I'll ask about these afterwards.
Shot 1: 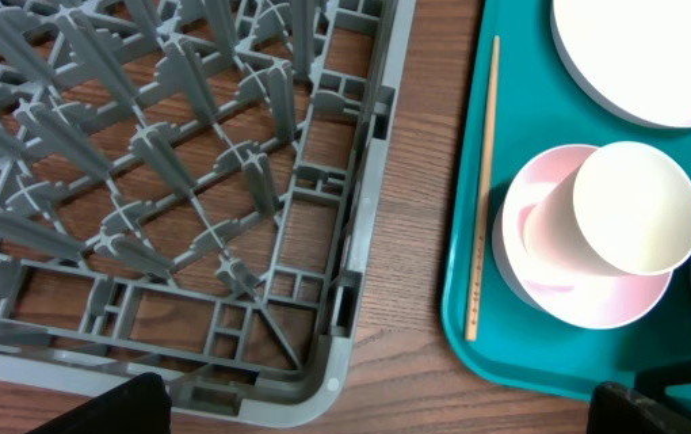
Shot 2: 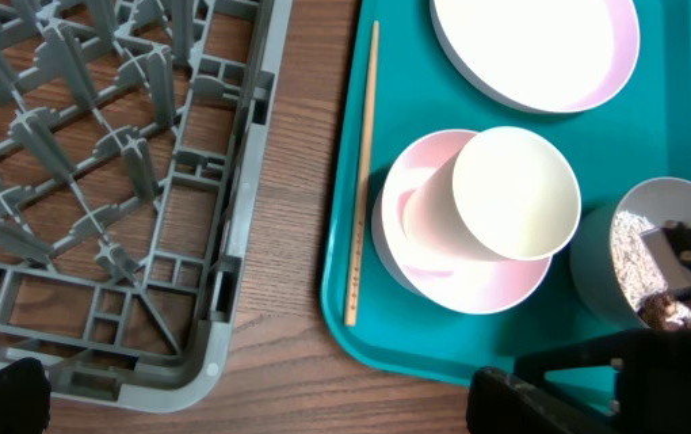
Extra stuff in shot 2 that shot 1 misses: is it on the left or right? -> Right.
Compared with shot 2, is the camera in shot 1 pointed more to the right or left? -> Left.
